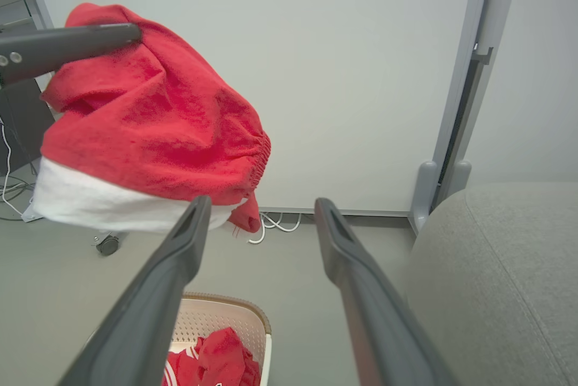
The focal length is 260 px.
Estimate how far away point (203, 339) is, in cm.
53.8
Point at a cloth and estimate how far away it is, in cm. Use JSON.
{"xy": [158, 132], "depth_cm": 13.9}
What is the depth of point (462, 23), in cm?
49.0
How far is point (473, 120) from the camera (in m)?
0.582
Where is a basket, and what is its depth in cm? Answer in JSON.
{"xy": [210, 312], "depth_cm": 50.4}
